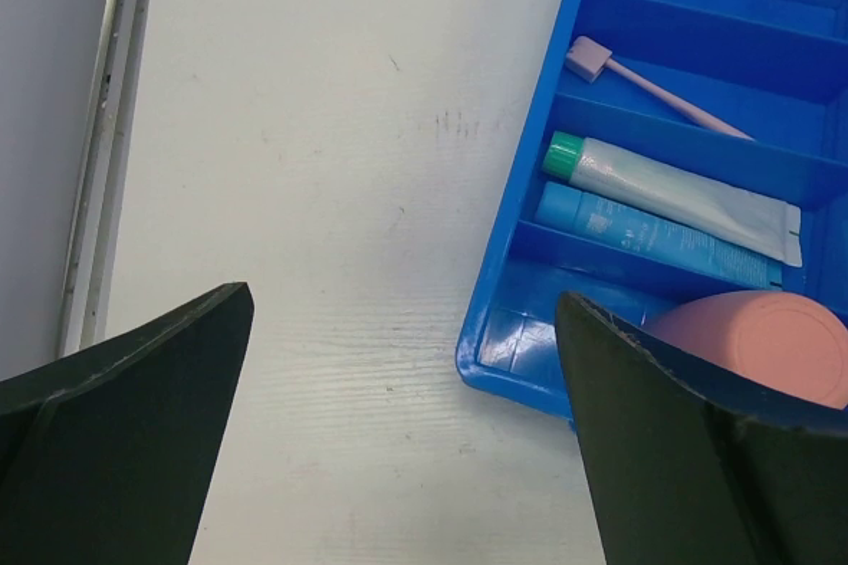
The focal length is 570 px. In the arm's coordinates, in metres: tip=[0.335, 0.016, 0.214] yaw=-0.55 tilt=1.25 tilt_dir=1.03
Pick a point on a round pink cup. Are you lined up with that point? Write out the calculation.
Round pink cup: at (782, 341)
Spot straight below the gripper: (430, 385)
Error right in the picture ~ 0.149 m
Error up in the picture ~ 0.006 m
Picture right, in the arm's axes = (cos(yaw), sin(yaw)) = (cos(-0.55), sin(-0.55)) = (0.853, -0.523)
Picture up, in the arm's axes = (-sin(yaw), cos(yaw)) = (0.523, 0.853)
Move = error right * picture right + error up * picture up = 0.149 * (0.853, -0.523) + 0.006 * (0.523, 0.853) = (0.130, -0.073) m
Goal = tip + move = (0.335, 0.016) + (0.130, -0.073) = (0.465, -0.057) m
Length of the move = sqrt(0.130**2 + (-0.073)**2) = 0.149 m
Lined up (within 0.02 m)? 0.149 >= 0.02, so no
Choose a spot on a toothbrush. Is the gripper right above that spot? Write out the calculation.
Toothbrush: at (587, 58)
Spot straight below the gripper: (430, 385)
Error right in the picture ~ 0.107 m
Error up in the picture ~ 0.212 m
Picture right, in the arm's axes = (cos(yaw), sin(yaw)) = (cos(-0.55), sin(-0.55)) = (0.853, -0.523)
Picture up, in the arm's axes = (-sin(yaw), cos(yaw)) = (0.523, 0.853)
Move = error right * picture right + error up * picture up = 0.107 * (0.853, -0.523) + 0.212 * (0.523, 0.853) = (0.202, 0.125) m
Goal = tip + move = (0.335, 0.016) + (0.202, 0.125) = (0.537, 0.141) m
Length of the move = sqrt(0.202**2 + 0.125**2) = 0.238 m
Lined up (within 0.02 m)? 0.238 >= 0.02, so no
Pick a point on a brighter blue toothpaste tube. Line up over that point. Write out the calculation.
Brighter blue toothpaste tube: at (590, 216)
Spot straight below the gripper: (430, 385)
Error right in the picture ~ 0.096 m
Error up in the picture ~ 0.093 m
Picture right, in the arm's axes = (cos(yaw), sin(yaw)) = (cos(-0.55), sin(-0.55)) = (0.853, -0.523)
Picture up, in the arm's axes = (-sin(yaw), cos(yaw)) = (0.523, 0.853)
Move = error right * picture right + error up * picture up = 0.096 * (0.853, -0.523) + 0.093 * (0.523, 0.853) = (0.131, 0.029) m
Goal = tip + move = (0.335, 0.016) + (0.131, 0.029) = (0.466, 0.045) m
Length of the move = sqrt(0.131**2 + 0.029**2) = 0.134 m
Lined up before moving (within 0.02 m)? 0.134 >= 0.02, so no
